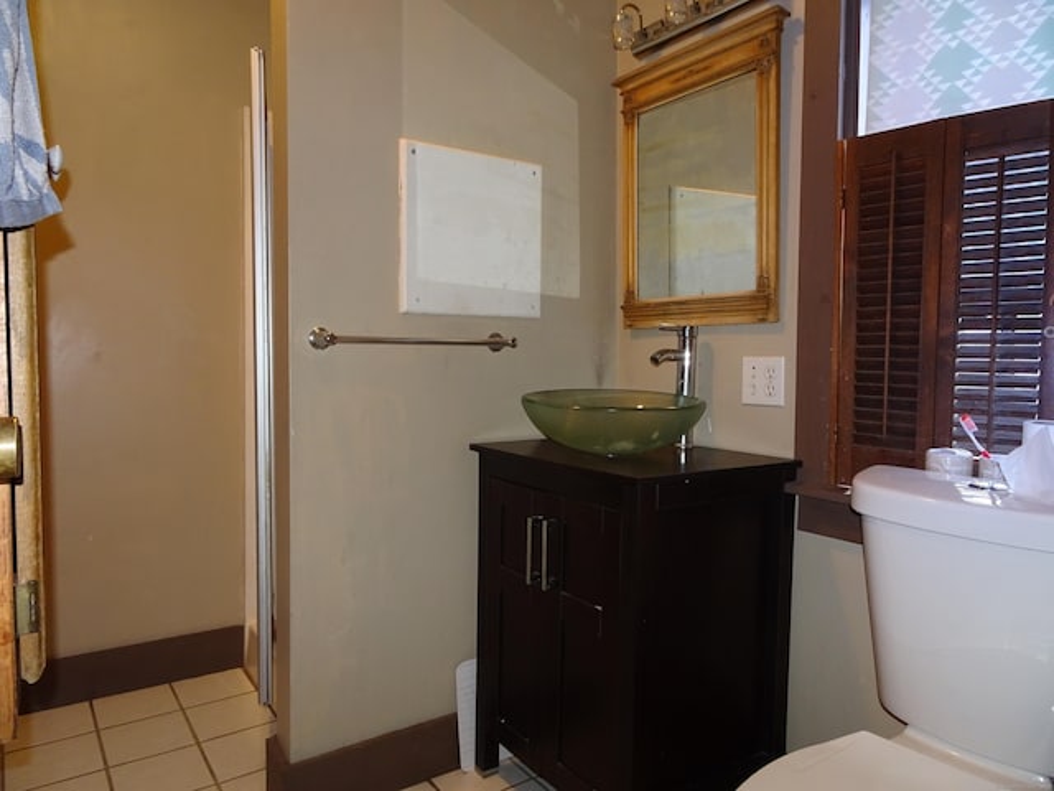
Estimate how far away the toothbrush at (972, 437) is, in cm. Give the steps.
Opposite edges: (962, 413), (986, 458)
Real size across the view ≈ 9.2 cm
Apparent size = √((986 - 962)² + (458 - 413)²) = 51 px
Focal length ≈ 680 px
Distance from the camera = focal length × real size / apparent size = 680 × 9.2 / 51 = 122.7 cm
